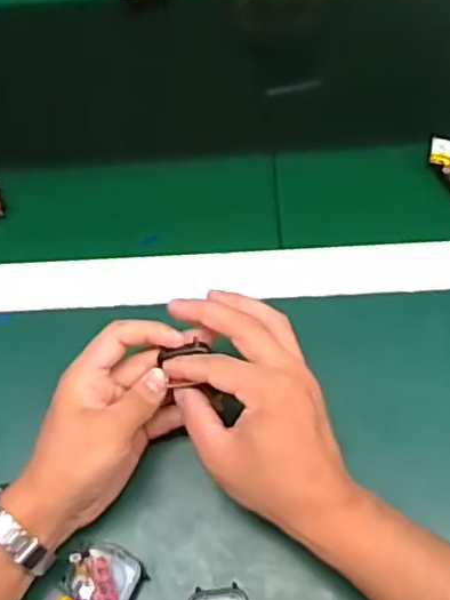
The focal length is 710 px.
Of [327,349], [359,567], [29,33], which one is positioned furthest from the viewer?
[29,33]

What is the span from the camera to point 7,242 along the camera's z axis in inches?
22.58

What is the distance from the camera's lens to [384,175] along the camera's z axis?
56.8 centimetres

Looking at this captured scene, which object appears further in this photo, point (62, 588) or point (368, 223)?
point (368, 223)

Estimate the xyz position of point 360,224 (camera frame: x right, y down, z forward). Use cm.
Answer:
(10.7, -5.9, 56.2)

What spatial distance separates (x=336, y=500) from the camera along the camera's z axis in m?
0.387

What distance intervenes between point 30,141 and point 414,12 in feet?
2.049

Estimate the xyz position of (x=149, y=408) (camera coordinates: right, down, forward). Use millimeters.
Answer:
(-47, 67, 433)

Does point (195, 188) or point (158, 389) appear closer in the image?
point (158, 389)

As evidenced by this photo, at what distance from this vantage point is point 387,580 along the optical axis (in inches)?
14.63

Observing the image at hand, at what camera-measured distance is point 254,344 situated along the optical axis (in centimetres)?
41.4

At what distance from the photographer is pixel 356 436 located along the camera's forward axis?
47.7 cm

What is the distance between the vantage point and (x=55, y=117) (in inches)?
41.87

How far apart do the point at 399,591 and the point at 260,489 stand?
0.089m

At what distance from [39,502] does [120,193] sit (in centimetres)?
25.5

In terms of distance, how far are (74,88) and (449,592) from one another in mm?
934

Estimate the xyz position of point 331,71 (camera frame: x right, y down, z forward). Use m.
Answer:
(0.180, -0.386, 1.214)

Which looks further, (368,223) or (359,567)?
(368,223)

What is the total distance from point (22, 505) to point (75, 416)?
59 mm

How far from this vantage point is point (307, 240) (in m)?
0.556

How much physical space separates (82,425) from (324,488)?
0.469 feet

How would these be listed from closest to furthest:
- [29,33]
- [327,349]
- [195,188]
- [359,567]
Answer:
[359,567] < [327,349] < [195,188] < [29,33]

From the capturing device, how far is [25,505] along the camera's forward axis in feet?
1.311
